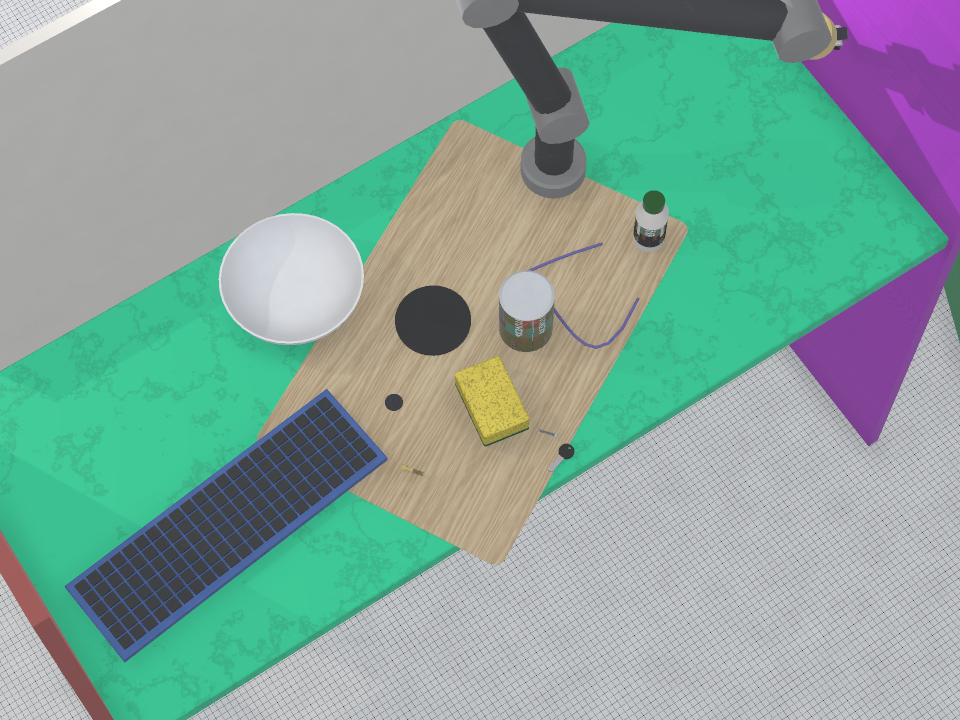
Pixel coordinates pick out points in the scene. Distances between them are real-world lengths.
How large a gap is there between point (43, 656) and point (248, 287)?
922mm

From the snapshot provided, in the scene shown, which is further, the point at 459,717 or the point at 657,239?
the point at 459,717

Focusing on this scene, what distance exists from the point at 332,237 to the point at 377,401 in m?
0.24

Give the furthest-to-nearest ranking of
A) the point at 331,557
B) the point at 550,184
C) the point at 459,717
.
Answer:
1. the point at 459,717
2. the point at 550,184
3. the point at 331,557

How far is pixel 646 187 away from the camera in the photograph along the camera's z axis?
10.113 feet

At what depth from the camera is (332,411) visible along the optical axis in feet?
9.60

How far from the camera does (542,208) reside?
3.07 meters

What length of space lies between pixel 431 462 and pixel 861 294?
64.3 cm

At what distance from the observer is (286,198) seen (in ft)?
11.38

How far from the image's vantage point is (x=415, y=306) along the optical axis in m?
3.00

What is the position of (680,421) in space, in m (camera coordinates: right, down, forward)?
(0.345, 0.106, 3.757)

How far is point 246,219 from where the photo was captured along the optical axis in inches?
135.76

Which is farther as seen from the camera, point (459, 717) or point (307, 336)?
point (459, 717)

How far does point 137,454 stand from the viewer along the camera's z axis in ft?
9.59

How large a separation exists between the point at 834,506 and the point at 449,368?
995 mm

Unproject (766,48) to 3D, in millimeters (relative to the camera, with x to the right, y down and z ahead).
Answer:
(417, -453, 3175)

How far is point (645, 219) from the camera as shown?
2.96 m
